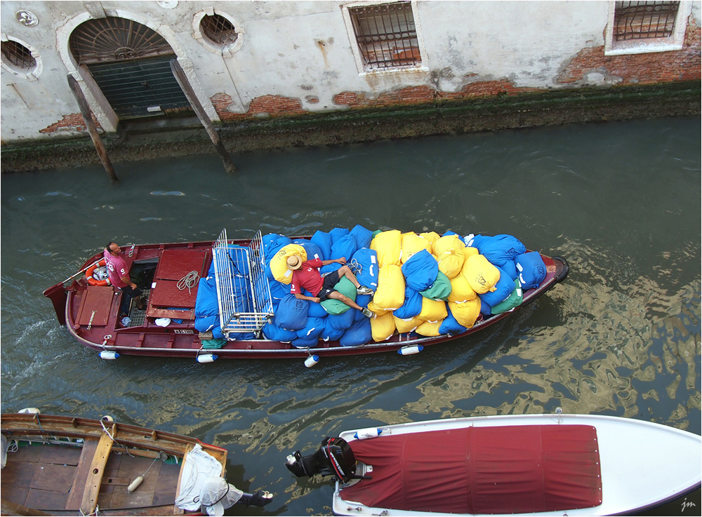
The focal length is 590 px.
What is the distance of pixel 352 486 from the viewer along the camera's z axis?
6867 mm

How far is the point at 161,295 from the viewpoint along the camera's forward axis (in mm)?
8156

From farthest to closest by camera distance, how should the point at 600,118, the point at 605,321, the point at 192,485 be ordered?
1. the point at 600,118
2. the point at 605,321
3. the point at 192,485

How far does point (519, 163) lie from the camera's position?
9695 millimetres

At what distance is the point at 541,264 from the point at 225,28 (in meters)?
6.36

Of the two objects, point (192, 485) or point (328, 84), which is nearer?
point (192, 485)

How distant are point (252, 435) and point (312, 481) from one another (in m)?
1.05

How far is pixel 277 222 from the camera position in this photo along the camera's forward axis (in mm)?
9797

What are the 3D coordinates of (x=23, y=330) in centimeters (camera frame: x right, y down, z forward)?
(-507, 111, 907)

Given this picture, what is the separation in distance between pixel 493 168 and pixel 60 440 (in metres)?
7.47

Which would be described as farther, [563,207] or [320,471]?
[563,207]

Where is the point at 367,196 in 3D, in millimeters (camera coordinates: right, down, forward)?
(276, -1033, 9797)

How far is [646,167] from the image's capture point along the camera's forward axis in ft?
30.4

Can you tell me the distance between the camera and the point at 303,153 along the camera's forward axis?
10.7m

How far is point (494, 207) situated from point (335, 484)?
484 centimetres

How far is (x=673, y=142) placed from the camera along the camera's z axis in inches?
372

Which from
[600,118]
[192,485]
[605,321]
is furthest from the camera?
[600,118]

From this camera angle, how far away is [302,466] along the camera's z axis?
22.9ft

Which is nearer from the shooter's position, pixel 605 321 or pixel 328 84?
pixel 605 321

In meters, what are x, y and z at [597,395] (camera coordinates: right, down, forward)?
(3.16, 1.76, 7.50)

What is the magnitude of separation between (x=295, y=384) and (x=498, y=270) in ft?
10.4

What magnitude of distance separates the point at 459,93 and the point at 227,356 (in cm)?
578

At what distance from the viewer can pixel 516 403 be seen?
759 cm
